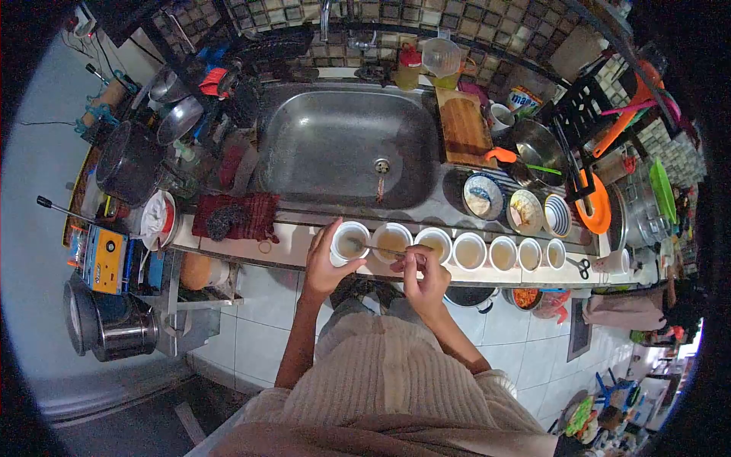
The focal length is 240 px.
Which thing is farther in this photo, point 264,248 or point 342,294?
point 342,294

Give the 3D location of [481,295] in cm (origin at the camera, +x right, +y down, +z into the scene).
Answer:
(68.4, 32.8, 112.1)

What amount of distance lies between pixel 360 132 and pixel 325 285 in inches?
20.19

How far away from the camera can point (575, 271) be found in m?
0.45

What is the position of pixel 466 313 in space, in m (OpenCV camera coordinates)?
(0.658, 0.465, 1.242)

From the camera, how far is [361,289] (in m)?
1.28

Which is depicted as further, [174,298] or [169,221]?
[174,298]

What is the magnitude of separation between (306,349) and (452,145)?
0.52 m

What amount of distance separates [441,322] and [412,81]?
625 millimetres

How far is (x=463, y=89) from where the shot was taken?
556mm

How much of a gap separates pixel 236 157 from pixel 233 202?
12.3 cm

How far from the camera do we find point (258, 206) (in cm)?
50.2

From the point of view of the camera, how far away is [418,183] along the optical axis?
0.56 meters

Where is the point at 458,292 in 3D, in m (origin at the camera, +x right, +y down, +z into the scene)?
(0.534, 0.298, 1.116)

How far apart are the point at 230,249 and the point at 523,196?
723 millimetres

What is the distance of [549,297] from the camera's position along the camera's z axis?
1154mm

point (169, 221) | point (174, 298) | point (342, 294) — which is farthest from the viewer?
point (342, 294)

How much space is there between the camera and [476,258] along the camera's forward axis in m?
0.40

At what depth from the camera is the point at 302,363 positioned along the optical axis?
359mm

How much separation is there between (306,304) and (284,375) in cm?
14.8

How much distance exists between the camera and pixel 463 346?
33.4cm

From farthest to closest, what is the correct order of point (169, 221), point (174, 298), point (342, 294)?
point (342, 294)
point (174, 298)
point (169, 221)
